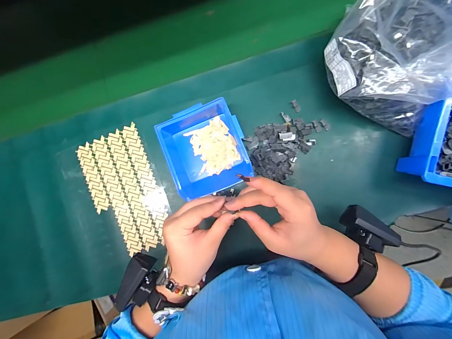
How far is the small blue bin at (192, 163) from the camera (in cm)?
36.9
